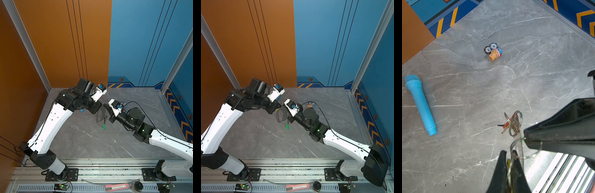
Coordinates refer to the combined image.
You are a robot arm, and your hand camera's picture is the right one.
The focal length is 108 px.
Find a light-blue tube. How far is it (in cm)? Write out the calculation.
Position in the image: (420, 103)
Endpoints: (409, 75), (436, 133)
Size in the image = √((436 - 409)² + (133 - 75)²) = 64 px
Physical size ≈ 23.2 cm
Distance from the camera = focal length × physical size / size in the image = 108 × 23.2 / 64 = 39.1 cm
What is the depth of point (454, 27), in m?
0.53
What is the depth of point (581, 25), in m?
0.60
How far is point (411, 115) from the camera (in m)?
0.42
